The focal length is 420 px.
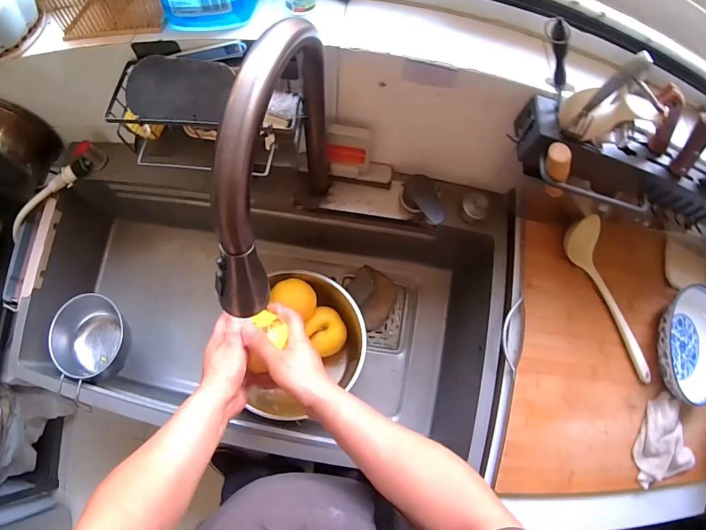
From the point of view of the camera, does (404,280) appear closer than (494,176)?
No

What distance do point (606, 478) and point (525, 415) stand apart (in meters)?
0.205

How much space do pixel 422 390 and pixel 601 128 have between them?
56.1cm

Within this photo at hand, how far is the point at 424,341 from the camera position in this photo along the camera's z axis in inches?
30.63

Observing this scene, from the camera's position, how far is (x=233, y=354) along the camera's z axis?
0.451 meters

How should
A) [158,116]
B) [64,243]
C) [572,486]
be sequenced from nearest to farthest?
[158,116]
[572,486]
[64,243]

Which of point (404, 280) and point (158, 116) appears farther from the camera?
point (404, 280)

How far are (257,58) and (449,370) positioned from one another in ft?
2.178

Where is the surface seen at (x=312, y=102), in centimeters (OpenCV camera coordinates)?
(-4.0, -17.4, 42.3)

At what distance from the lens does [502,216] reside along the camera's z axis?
649 mm

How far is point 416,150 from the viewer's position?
582mm

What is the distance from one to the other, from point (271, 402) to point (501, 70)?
0.504 m

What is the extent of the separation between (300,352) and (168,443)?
18.0 centimetres

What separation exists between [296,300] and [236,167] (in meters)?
0.416

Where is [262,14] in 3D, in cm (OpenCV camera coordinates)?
(-9.6, -29.2, 41.4)

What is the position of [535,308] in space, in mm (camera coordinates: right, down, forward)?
(272, 62, 578)

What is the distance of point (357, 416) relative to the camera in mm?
402

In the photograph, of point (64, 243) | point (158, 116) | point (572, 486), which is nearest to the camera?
point (158, 116)

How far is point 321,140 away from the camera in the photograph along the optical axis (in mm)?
496

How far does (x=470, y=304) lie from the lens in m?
0.793

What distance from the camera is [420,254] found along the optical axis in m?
0.830

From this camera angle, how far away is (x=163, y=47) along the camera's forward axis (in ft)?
1.338

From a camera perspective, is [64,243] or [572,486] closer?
[572,486]
